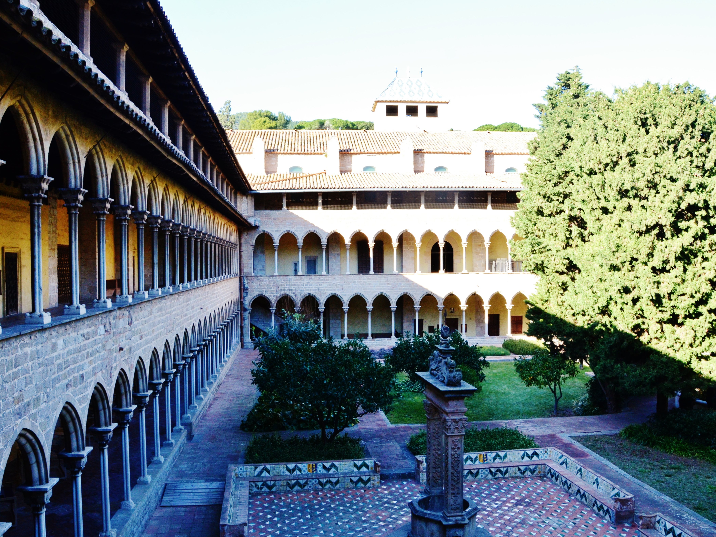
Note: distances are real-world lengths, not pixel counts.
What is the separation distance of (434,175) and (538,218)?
12157 millimetres

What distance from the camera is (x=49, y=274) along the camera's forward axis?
10346 millimetres

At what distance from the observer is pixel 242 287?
31.1 m

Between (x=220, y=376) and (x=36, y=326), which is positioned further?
(x=220, y=376)

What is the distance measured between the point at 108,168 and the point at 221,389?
14404 millimetres

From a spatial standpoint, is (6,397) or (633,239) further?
(633,239)

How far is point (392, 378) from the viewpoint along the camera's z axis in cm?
1424

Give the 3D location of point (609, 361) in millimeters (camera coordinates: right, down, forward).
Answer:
(6693, 2469, 15879)

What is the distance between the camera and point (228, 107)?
73683mm

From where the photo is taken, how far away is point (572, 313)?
18845 mm

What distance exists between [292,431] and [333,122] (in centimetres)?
5989

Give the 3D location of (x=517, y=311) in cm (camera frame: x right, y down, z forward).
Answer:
(923, 246, 3439)

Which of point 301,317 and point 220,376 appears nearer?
point 220,376

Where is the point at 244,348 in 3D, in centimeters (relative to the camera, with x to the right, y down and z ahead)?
(-617, 436, 3162)

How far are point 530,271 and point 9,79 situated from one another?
2021 centimetres

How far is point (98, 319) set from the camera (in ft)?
26.6

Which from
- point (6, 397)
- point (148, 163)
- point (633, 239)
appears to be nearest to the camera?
point (6, 397)

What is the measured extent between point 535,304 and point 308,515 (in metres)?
12.6

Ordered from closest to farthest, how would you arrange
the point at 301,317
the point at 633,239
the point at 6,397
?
the point at 6,397, the point at 633,239, the point at 301,317

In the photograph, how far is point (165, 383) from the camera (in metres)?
13.1

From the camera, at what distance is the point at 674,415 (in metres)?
16.3

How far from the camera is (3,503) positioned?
1033 cm

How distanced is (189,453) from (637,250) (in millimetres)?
12491
